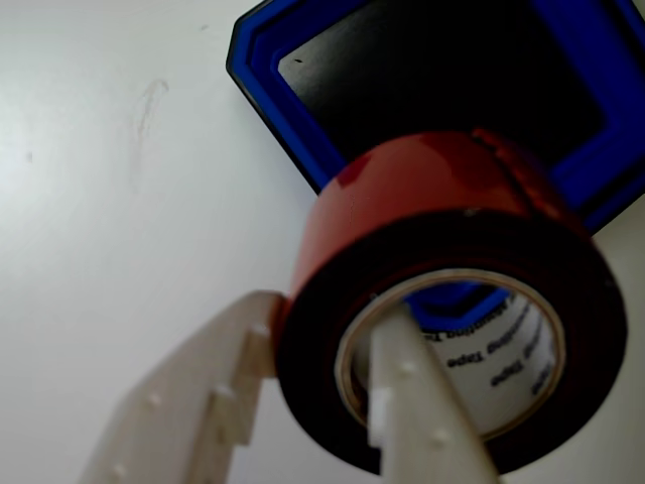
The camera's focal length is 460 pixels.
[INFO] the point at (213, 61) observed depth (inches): 7.4
